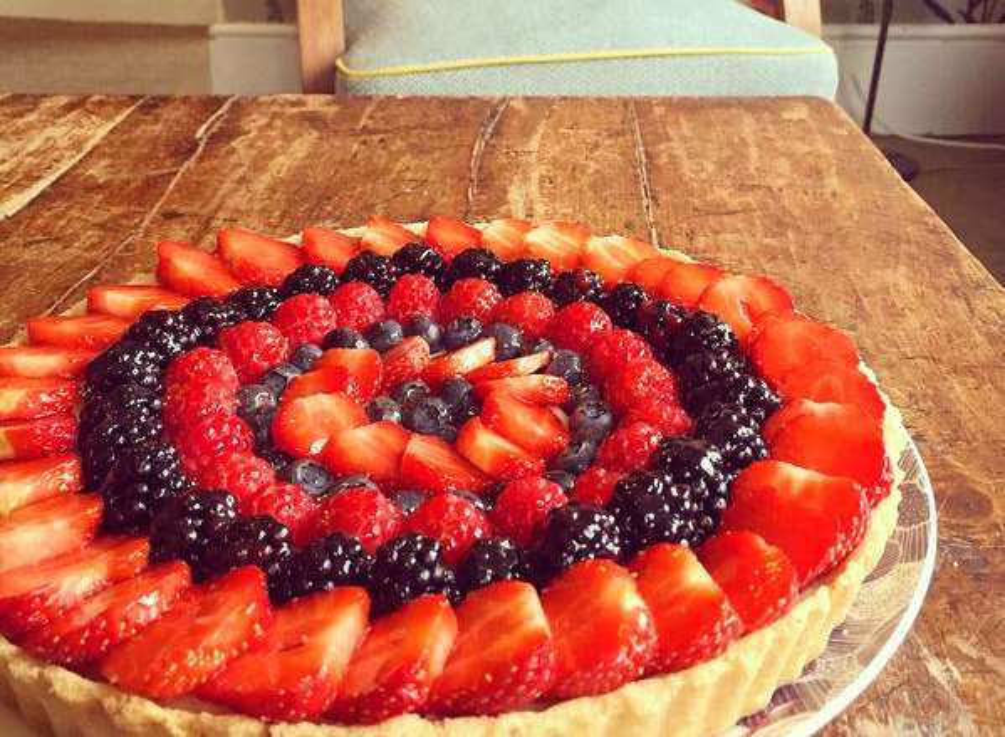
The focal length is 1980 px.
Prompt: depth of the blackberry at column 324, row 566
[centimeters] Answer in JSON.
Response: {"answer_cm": 42.9}

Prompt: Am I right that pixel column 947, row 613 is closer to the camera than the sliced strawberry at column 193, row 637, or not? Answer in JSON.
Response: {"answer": false}

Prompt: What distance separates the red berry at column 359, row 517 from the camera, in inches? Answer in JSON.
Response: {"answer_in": 17.6}

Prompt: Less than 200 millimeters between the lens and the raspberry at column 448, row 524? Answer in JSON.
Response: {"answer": false}

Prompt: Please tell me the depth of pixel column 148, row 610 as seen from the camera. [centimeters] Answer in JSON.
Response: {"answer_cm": 42.2}

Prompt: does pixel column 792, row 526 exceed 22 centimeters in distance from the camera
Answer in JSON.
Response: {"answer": true}

